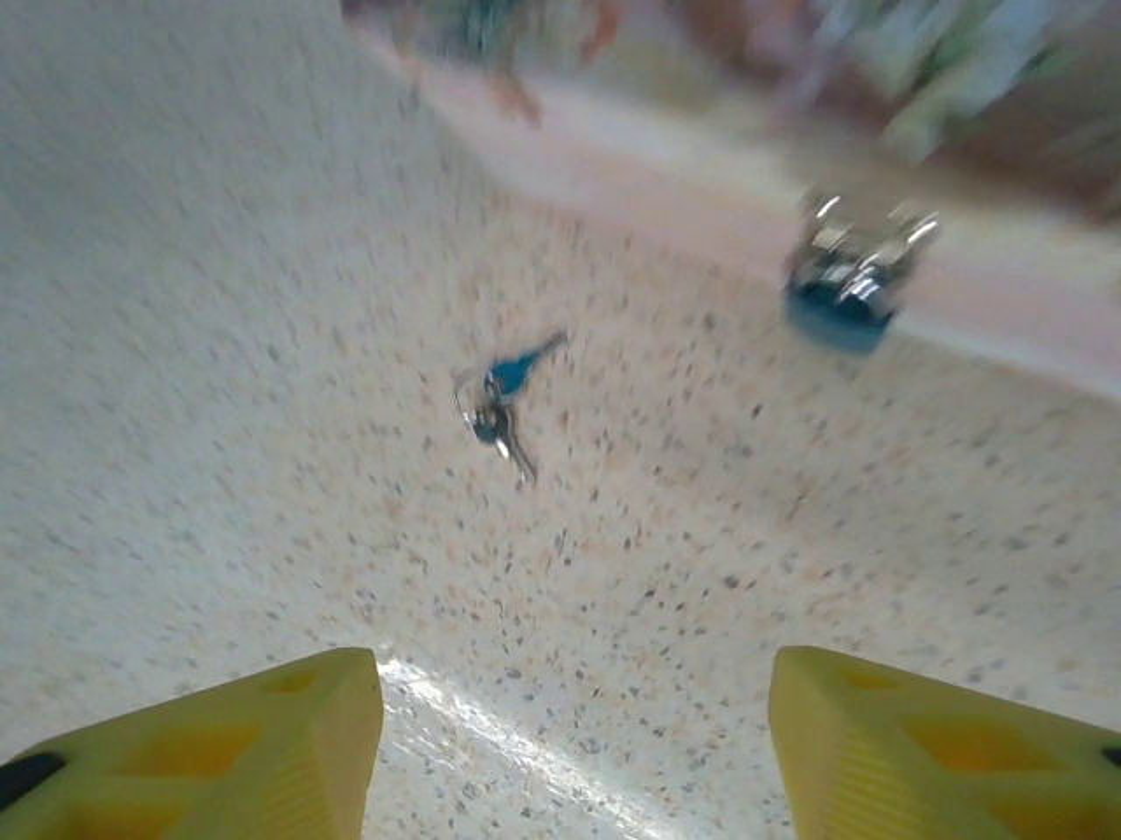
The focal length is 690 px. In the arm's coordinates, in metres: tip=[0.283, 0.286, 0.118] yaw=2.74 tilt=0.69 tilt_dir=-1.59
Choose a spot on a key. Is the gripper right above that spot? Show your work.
Key: pixel (493, 424)
Where the gripper would land: (684, 611)
Offset right in the picture ~ -0.058 m
Offset up in the picture ~ 0.057 m
Picture right, in the arm's axes = (cos(yaw), sin(yaw)) = (cos(2.74), sin(2.74)) = (-0.920, 0.391)
Picture up, in the arm's axes = (-sin(yaw), cos(yaw)) = (-0.391, -0.920)
Move = offset right * picture right + offset up * picture up = -0.058 * (-0.920, 0.391) + 0.057 * (-0.391, -0.920) = (0.031, -0.075) m
Target = tip + move = (0.283, 0.286) + (0.031, -0.075) = (0.314, 0.211) m
Length of the move = sqrt(0.031**2 + (-0.075)**2) = 0.081 m
Lined up (within 0.02 m)? 0.081 >= 0.02, so no
